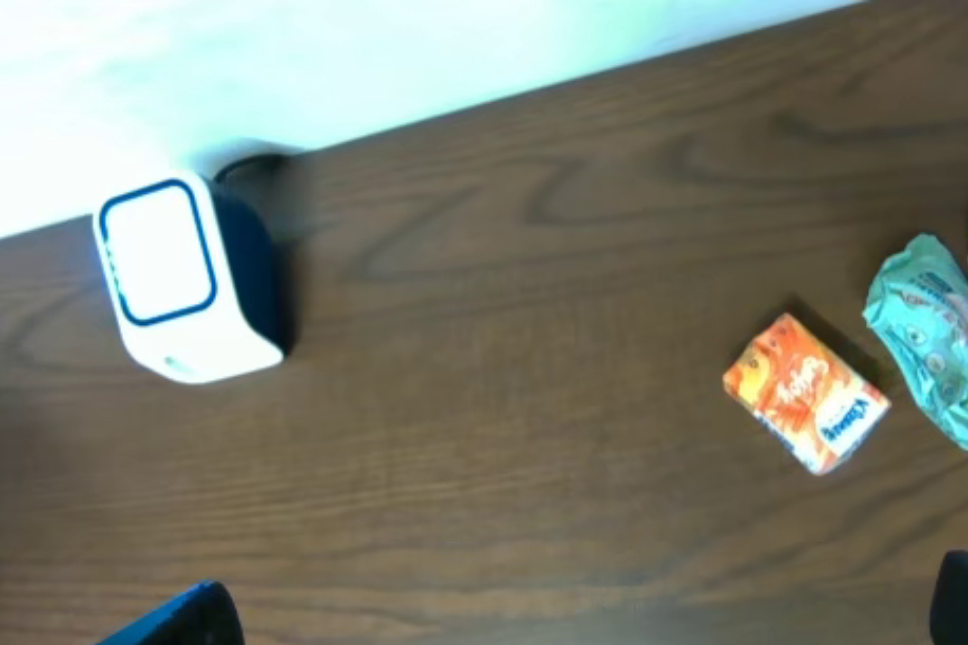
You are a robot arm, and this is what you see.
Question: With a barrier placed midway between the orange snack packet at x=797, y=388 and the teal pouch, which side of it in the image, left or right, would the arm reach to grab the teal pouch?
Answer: right

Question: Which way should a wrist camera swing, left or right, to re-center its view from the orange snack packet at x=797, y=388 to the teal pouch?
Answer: right

